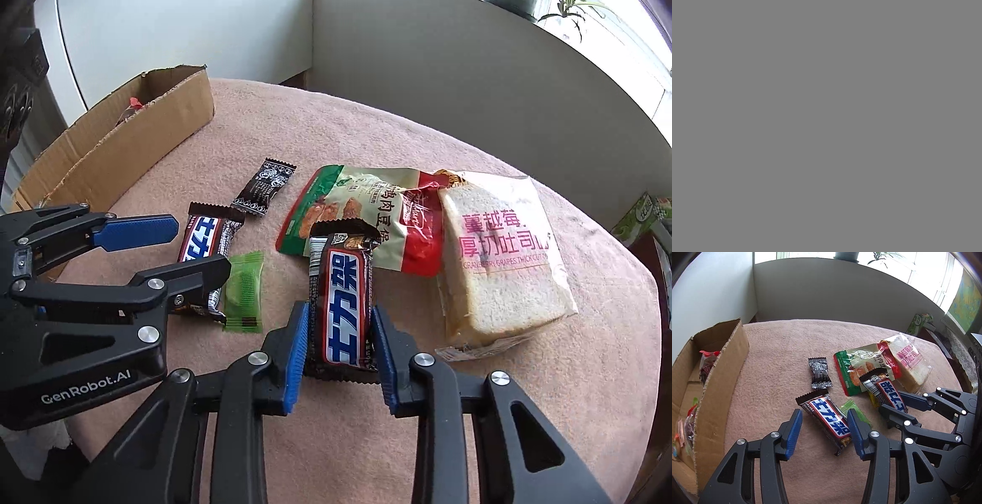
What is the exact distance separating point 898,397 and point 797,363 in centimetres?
15.5

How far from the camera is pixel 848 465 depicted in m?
0.106

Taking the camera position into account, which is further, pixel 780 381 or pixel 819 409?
pixel 780 381

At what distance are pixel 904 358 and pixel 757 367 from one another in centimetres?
24.8

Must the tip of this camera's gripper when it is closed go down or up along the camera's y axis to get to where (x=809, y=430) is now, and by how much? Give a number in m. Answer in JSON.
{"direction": "down", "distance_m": 0.022}

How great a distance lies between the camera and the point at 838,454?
0.112 meters

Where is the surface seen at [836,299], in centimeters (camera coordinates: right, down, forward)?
(6.3, -47.0, 57.0)

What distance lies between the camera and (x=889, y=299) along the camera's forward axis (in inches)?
21.75

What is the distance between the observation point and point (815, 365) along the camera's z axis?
172 millimetres

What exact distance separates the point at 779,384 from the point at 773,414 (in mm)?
42

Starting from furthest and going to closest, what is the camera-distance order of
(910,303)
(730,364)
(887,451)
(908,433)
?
(910,303), (730,364), (908,433), (887,451)

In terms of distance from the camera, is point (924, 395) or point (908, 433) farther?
point (924, 395)

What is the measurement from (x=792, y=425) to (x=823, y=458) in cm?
5.8

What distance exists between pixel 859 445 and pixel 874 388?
9.0cm

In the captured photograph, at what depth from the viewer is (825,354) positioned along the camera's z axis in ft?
0.651

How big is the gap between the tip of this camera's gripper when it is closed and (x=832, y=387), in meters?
0.043

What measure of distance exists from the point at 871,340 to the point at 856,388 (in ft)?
0.464

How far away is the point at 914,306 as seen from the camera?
1.838ft

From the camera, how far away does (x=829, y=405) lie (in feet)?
0.428

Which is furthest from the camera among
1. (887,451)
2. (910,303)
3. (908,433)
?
(910,303)

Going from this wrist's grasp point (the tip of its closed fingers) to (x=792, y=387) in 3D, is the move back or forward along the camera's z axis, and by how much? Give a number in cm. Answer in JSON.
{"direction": "forward", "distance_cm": 2.6}

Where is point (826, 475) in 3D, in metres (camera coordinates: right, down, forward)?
(0.002, 0.101, 0.099)

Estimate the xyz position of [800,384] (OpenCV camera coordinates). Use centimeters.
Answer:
(-3.4, 0.5, 16.1)

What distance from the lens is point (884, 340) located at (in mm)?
189

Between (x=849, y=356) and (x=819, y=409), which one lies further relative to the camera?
(x=849, y=356)

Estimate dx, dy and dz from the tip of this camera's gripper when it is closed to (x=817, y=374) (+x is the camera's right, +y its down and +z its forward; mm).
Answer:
(-9, -43, 32)

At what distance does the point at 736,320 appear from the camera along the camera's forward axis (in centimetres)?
14.0
